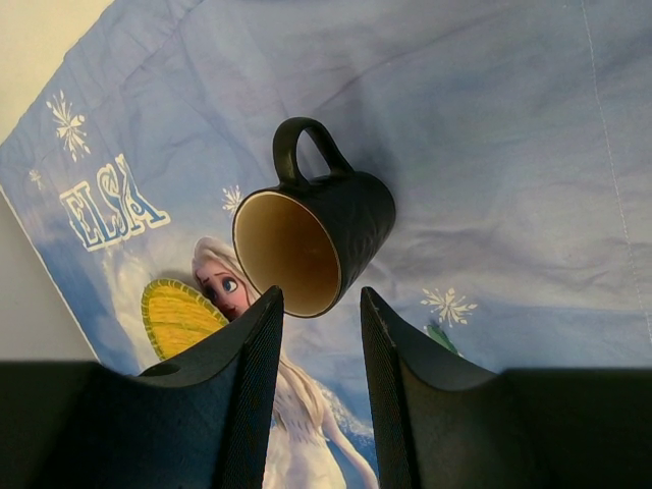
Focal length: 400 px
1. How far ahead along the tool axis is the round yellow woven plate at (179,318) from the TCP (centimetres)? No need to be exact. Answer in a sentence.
Only counting the approach direction, the round yellow woven plate at (179,318) is forward of the fingertip plane by 13 cm.
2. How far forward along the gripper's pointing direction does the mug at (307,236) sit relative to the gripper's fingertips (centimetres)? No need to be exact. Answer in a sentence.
The remaining forward travel before the fingers are even with the mug at (307,236) is 8 cm.
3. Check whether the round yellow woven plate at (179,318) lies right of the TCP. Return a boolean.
False
